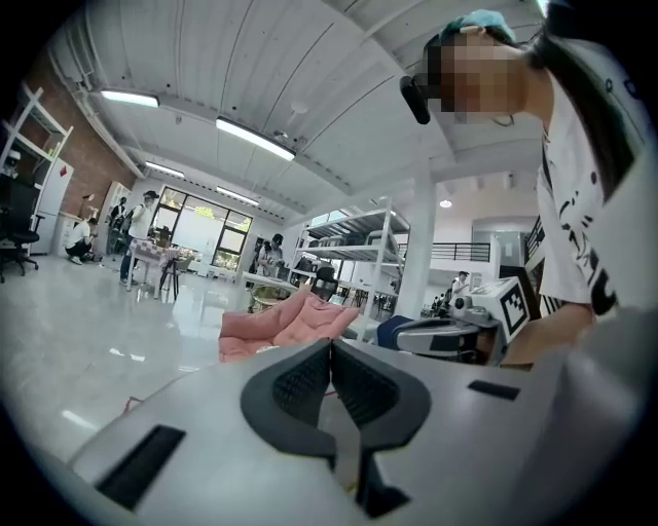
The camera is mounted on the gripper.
How far is point (409, 291) from where the picture was taken, in centimeters? Answer in a sentence. -> Looking through the camera, point (409, 291) is about 159 centimetres away.
Say which is more distant from the camera: point (309, 160) or point (416, 134). Answer in a sentence. -> Between point (309, 160) and point (416, 134), the object deeper in the scene is point (309, 160).
Between point (220, 172) and point (286, 328), how far is it, in centimeters? Answer in a sentence. -> Point (220, 172) lies at a distance from point (286, 328) of about 428 centimetres.
Which one's further back, point (220, 172) or point (286, 328)? Answer in a sentence. -> Comparing point (220, 172) with point (286, 328), the object at greater depth is point (220, 172).
What is the distance between the camera and point (394, 186), in centimeters? Answer in a sentence. -> The z-distance from the camera to point (394, 186) is 224 centimetres.
